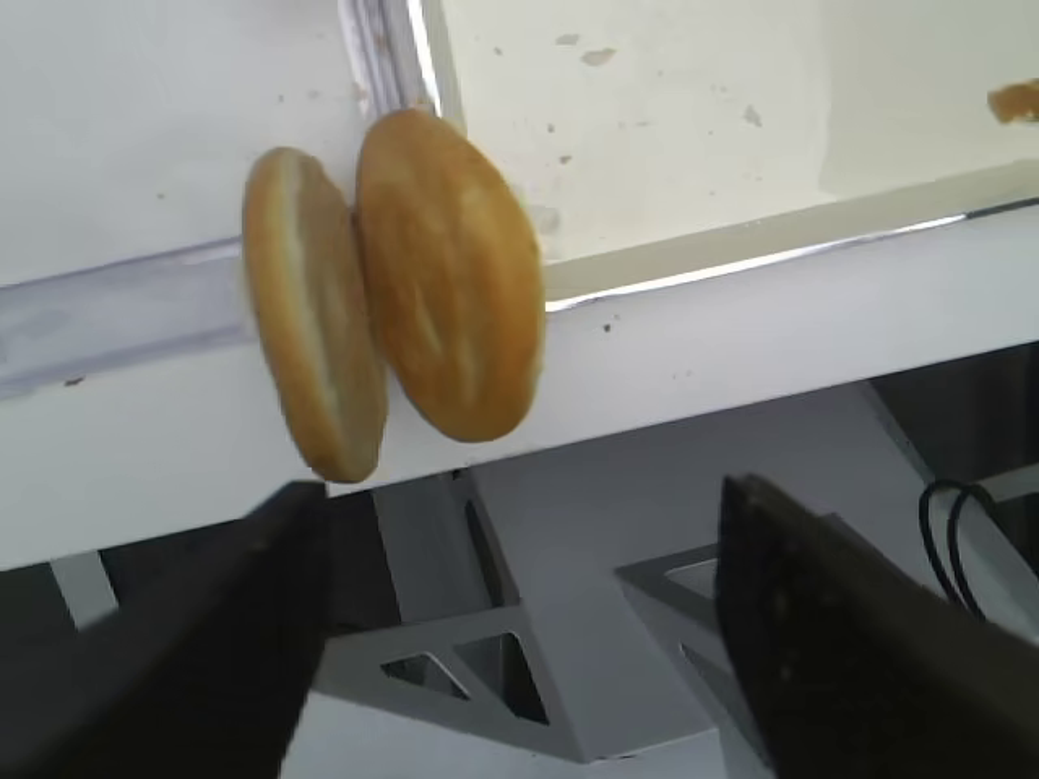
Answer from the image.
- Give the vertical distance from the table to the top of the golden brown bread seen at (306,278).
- ~9.8 centimeters.
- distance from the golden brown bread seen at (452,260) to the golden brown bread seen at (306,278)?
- ~3.6 centimeters.
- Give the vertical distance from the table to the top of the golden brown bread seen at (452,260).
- ~9.3 centimeters.
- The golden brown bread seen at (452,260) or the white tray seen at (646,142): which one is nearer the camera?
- The golden brown bread.
